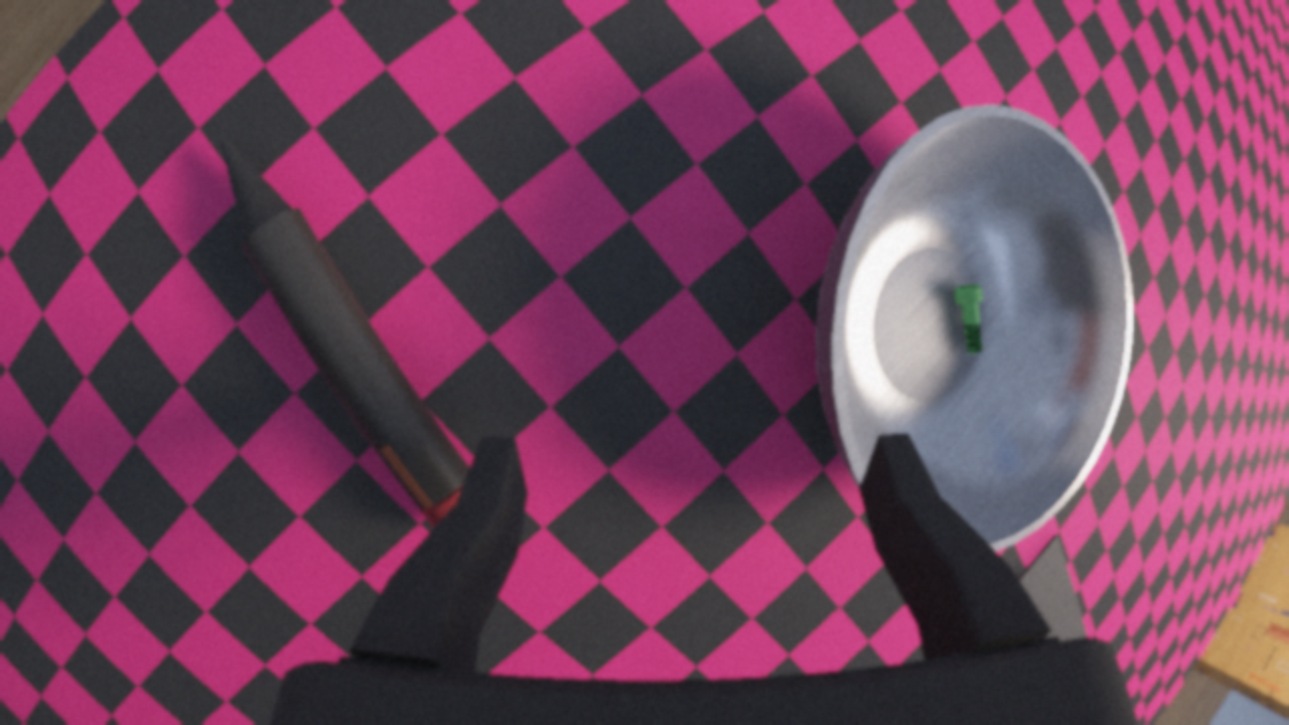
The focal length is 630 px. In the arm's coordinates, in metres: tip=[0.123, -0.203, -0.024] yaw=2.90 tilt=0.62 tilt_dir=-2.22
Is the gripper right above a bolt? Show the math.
Bolt: pixel (969, 315)
Going straight down, the gripper lands at: (642, 420)
Error right in the picture ~ 0.107 m
Error up in the picture ~ 0.028 m
Picture right, in the arm's axes = (cos(yaw), sin(yaw)) = (cos(2.90), sin(2.90)) = (-0.971, 0.239)
Picture up, in the arm's axes = (-sin(yaw), cos(yaw)) = (-0.239, -0.971)
Move = error right * picture right + error up * picture up = 0.107 * (-0.971, 0.239) + 0.028 * (-0.239, -0.971) = (-0.111, -0.002) m
New position = tip + move = (0.123, -0.203) + (-0.111, -0.002) = (0.012, -0.205) m
Length of the move = sqrt((-0.111)**2 + (-0.002)**2) = 0.111 m
Lined up (within 0.02 m)? 0.111 >= 0.02, so no
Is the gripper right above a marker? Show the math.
Marker: pixel (345, 343)
Going straight down, the gripper lands at: (642, 420)
Error right in the picture ~ -0.074 m
Error up in the picture ~ 0.026 m
Picture right, in the arm's axes = (cos(yaw), sin(yaw)) = (cos(2.90), sin(2.90)) = (-0.971, 0.239)
Picture up, in the arm's axes = (-sin(yaw), cos(yaw)) = (-0.239, -0.971)
Move = error right * picture right + error up * picture up = -0.074 * (-0.971, 0.239) + 0.026 * (-0.239, -0.971) = (0.066, -0.043) m
New position = tip + move = (0.123, -0.203) + (0.066, -0.043) = (0.189, -0.246) m
Length of the move = sqrt(0.066**2 + (-0.043)**2) = 0.079 m
Lined up (within 0.02 m)? 0.079 >= 0.02, so no
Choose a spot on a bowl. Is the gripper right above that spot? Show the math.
Bowl: pixel (1034, 311)
Going straight down, the gripper lands at: (642, 420)
Error right in the picture ~ 0.140 m
Error up in the picture ~ 0.030 m
Picture right, in the arm's axes = (cos(yaw), sin(yaw)) = (cos(2.90), sin(2.90)) = (-0.971, 0.239)
Picture up, in the arm's axes = (-sin(yaw), cos(yaw)) = (-0.239, -0.971)
Move = error right * picture right + error up * picture up = 0.140 * (-0.971, 0.239) + 0.030 * (-0.239, -0.971) = (-0.143, 0.004) m
New position = tip + move = (0.123, -0.203) + (-0.143, 0.004) = (-0.020, -0.199) m
Length of the move = sqrt((-0.143)**2 + 0.004**2) = 0.143 m
Lined up (within 0.02 m)? 0.143 >= 0.02, so no
